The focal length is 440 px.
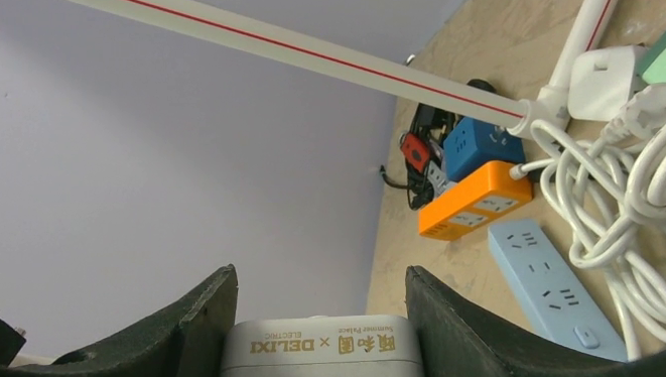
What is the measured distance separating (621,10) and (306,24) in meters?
0.60

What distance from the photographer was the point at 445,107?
1.263ft

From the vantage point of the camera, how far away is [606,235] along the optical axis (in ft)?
0.93

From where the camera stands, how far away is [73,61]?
0.79 metres

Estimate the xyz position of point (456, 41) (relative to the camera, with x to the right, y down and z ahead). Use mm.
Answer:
(193, -228, 691)

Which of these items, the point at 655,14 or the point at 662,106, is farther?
the point at 655,14

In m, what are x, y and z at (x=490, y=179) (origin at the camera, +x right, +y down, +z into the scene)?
(0.151, -0.008, 0.422)

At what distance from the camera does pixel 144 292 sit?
2.372ft

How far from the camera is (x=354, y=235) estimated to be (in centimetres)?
84.2

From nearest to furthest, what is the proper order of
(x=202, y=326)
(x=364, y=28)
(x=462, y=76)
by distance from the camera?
(x=202, y=326) < (x=462, y=76) < (x=364, y=28)

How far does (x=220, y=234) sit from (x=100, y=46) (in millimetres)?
415

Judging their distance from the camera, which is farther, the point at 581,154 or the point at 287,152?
the point at 287,152

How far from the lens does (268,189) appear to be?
823mm

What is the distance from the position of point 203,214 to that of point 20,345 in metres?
0.62

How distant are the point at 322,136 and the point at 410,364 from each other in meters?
0.79

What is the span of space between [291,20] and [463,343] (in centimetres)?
86.5

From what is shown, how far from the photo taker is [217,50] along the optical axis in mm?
868

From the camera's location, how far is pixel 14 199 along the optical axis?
70.8 centimetres

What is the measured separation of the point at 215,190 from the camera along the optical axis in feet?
2.62

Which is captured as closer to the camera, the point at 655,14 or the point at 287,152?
the point at 655,14

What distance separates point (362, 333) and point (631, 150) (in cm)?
29.6

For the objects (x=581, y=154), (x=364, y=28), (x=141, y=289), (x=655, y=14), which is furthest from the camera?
(x=364, y=28)

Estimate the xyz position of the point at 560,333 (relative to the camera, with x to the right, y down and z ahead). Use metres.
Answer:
(0.162, 0.103, 0.306)
